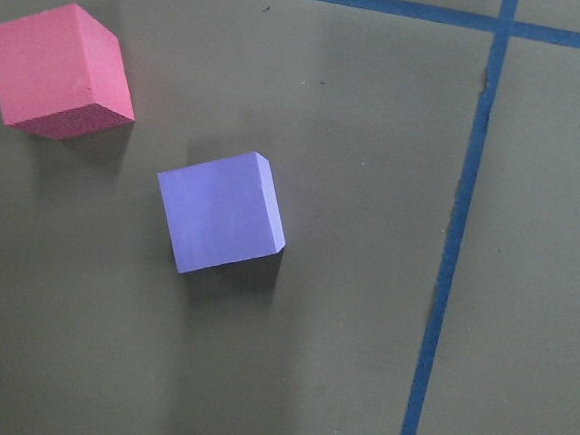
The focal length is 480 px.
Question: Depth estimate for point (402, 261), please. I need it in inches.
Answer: Around 13.0in.

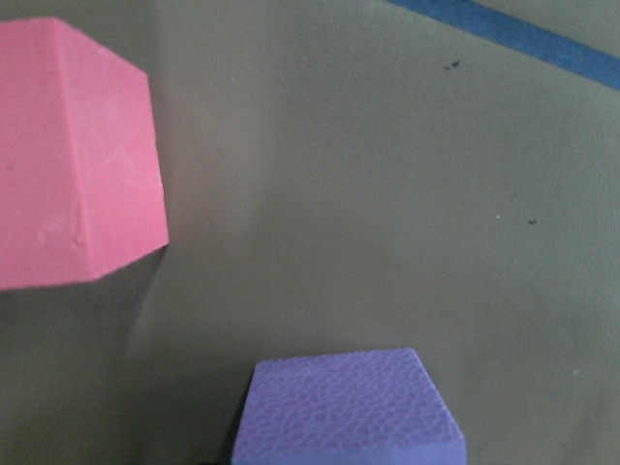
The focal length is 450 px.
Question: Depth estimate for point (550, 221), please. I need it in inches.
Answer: Around 6.7in.

